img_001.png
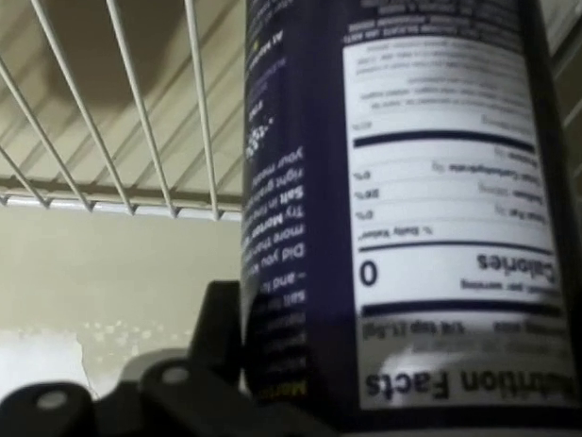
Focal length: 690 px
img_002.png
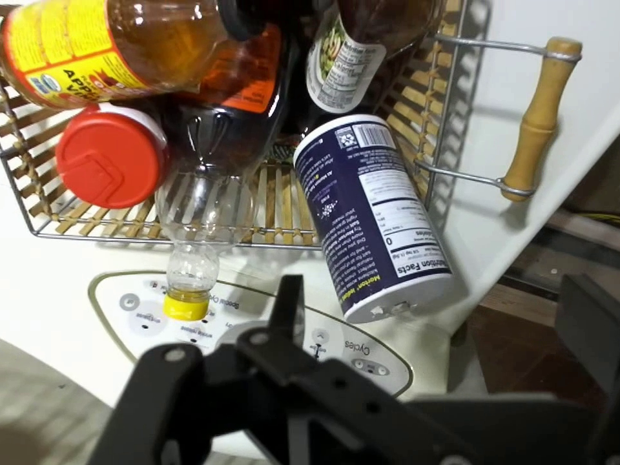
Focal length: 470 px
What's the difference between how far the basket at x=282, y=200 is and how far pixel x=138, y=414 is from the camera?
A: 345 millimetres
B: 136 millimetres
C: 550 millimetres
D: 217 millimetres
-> A
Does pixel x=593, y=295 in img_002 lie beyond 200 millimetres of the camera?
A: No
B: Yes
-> A
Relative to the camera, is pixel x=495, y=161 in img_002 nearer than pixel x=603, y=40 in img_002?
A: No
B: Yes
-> A
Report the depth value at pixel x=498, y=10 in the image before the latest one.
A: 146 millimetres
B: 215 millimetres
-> A
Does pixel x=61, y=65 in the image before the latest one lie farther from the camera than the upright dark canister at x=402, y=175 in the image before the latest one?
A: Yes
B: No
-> A
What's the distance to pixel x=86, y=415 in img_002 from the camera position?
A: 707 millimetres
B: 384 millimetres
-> A
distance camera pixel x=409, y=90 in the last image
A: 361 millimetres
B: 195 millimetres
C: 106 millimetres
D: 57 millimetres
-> A
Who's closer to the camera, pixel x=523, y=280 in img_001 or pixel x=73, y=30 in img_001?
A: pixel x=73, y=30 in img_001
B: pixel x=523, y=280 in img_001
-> B
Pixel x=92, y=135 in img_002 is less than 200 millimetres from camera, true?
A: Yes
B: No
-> B
